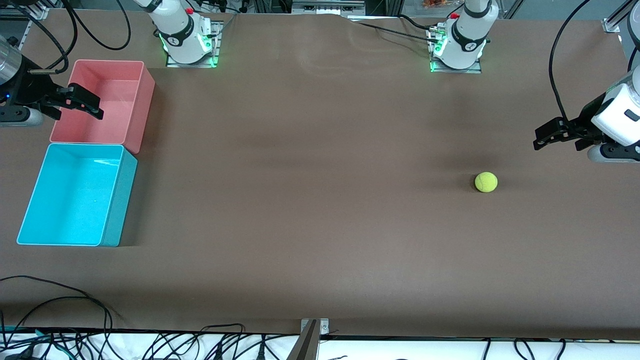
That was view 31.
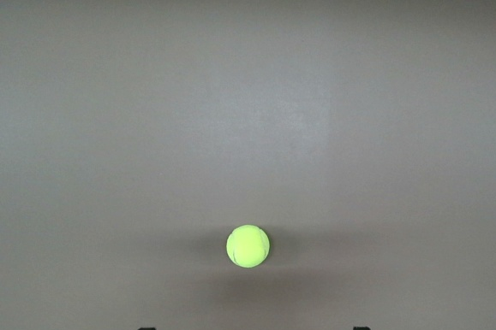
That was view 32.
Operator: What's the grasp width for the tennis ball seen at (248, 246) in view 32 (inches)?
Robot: 2.6
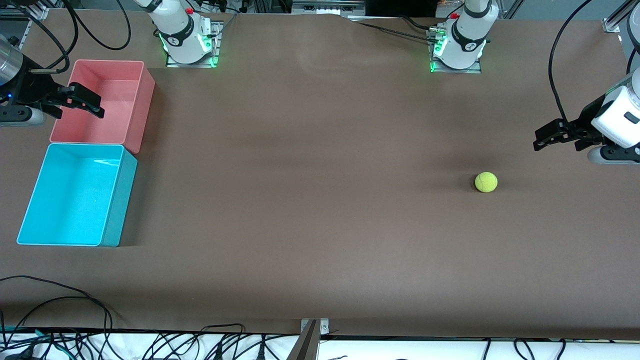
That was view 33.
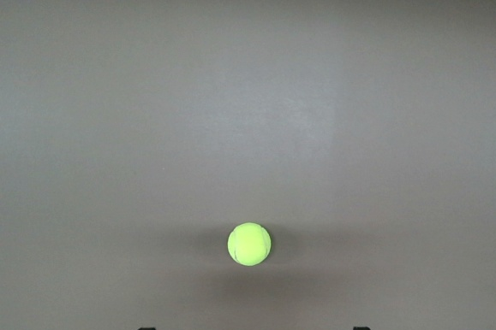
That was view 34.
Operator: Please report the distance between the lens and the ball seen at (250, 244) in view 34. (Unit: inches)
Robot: 18.7
